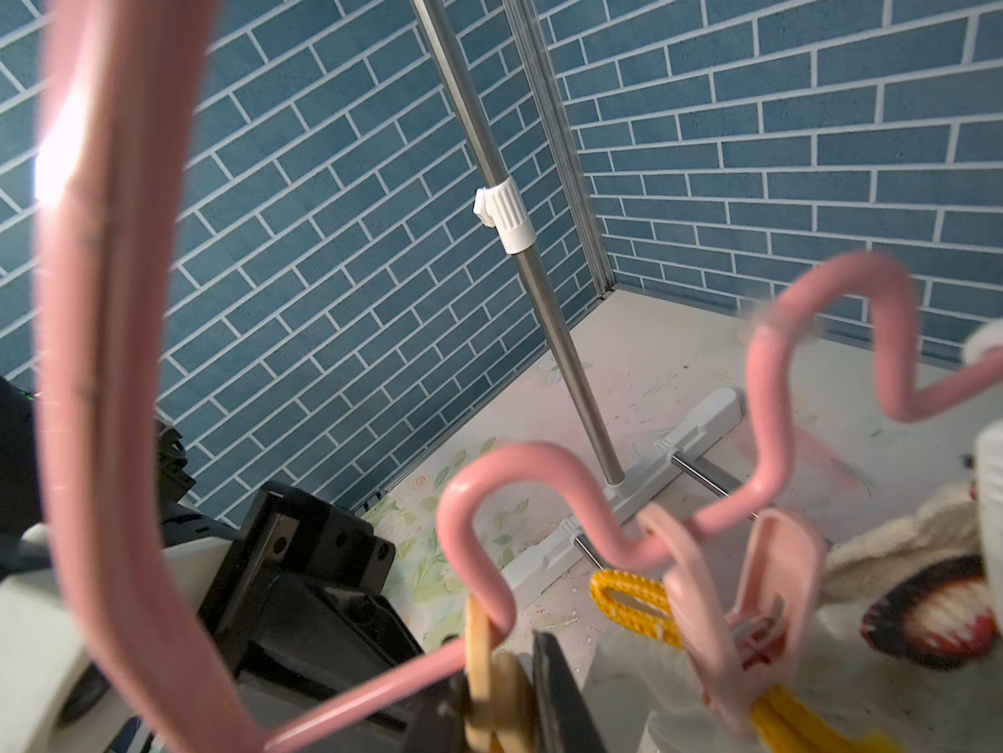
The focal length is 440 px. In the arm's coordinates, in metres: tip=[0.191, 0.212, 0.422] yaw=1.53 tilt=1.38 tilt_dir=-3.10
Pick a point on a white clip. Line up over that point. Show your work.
White clip: pixel (497, 205)
Spot straight below the gripper: (490, 652)
Error right in the picture ~ 0.001 m
Error up in the picture ~ 0.325 m
Picture right, in the arm's axes = (cos(yaw), sin(yaw)) = (cos(1.53), sin(1.53)) = (0.041, 0.999)
Picture up, in the arm's axes = (-sin(yaw), cos(yaw)) = (-0.999, 0.041)
Move = error right * picture right + error up * picture up = 0.001 * (0.041, 0.999) + 0.325 * (-0.999, 0.041) = (-0.325, 0.014) m
Goal = tip + move = (0.191, 0.212) + (-0.325, 0.014) = (-0.134, 0.226) m
Length of the move = sqrt((-0.325)**2 + 0.014**2) = 0.325 m
Already lined up (within 0.02 m)? 0.325 >= 0.02, so no
